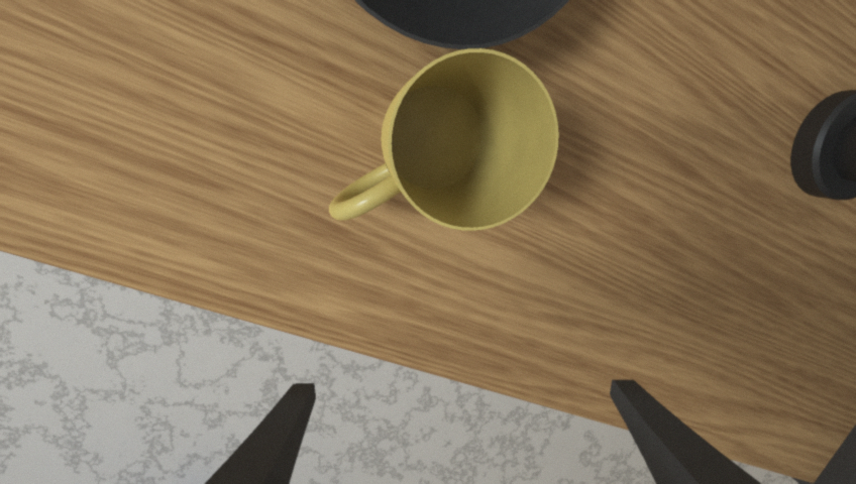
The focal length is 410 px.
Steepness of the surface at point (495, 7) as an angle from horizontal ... 52 deg
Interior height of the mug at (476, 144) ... 3.9 inches
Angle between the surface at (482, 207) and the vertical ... 2 deg
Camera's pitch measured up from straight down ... 19 deg
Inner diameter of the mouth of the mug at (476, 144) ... 3.1 inches
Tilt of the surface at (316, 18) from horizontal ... 0 deg
